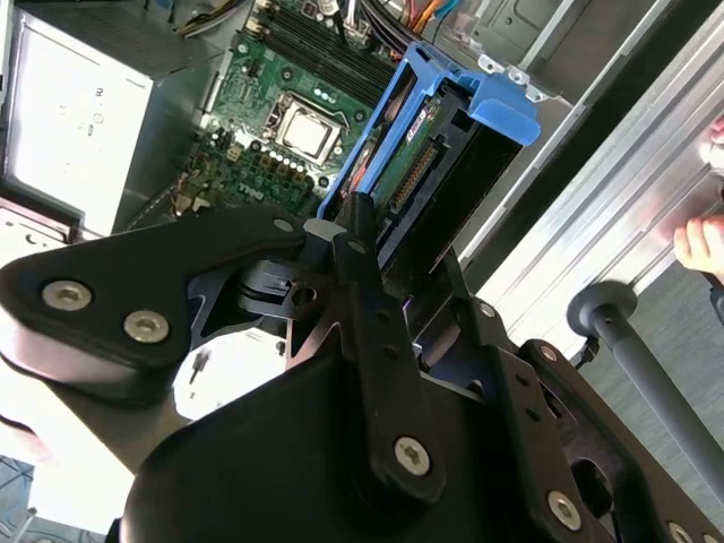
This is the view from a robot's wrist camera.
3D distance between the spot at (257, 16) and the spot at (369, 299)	359 mm
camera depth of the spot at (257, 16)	368 mm
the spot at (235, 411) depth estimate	67 mm
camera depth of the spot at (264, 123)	423 mm
